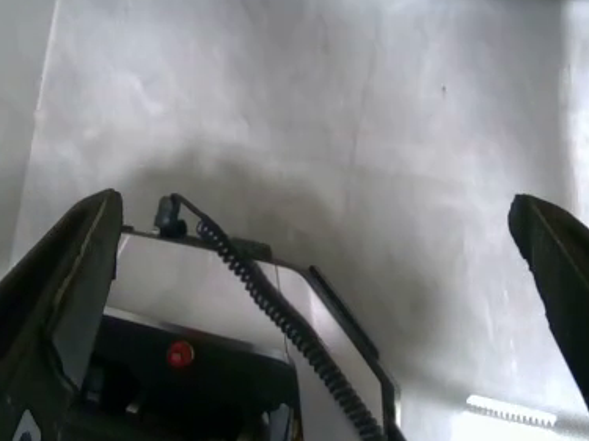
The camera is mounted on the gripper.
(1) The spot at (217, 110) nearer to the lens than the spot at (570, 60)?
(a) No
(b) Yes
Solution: a
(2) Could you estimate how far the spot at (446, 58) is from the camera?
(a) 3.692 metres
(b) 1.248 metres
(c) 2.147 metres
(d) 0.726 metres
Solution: d
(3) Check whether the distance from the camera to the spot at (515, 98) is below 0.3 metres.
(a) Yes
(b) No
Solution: b
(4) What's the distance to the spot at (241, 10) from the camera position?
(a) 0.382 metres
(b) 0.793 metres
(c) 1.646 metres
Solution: b
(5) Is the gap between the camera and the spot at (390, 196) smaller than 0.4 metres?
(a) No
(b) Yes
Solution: a
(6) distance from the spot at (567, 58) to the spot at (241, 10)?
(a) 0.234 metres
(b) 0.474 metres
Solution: b
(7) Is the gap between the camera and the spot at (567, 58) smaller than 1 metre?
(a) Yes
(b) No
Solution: a
